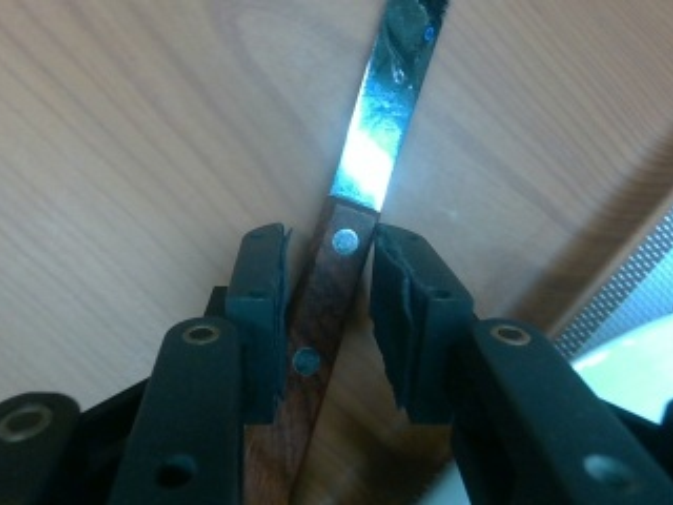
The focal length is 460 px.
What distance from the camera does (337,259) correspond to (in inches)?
3.93

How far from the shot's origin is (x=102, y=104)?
4.17 inches

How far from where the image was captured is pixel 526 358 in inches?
2.59

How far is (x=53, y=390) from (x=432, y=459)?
9.3cm

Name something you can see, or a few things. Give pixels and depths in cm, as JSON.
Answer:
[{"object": "knife", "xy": [371, 148], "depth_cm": 11.3}]

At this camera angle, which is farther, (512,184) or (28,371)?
(512,184)

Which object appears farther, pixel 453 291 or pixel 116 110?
pixel 116 110

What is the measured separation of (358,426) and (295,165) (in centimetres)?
6.6

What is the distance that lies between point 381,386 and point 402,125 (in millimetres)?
65

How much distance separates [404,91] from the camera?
0.115 meters

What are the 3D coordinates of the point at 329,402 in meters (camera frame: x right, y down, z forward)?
(-0.002, 0.037, 0.112)

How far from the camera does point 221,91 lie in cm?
11.1

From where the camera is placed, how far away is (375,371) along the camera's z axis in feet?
0.377

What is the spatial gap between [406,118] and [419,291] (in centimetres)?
5.5

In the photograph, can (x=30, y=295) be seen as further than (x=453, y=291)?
Yes

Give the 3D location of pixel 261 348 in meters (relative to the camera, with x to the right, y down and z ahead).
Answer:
(-0.012, 0.015, 0.073)

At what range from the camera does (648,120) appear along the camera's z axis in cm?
12.9

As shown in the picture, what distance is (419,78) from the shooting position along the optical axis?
11.6 centimetres
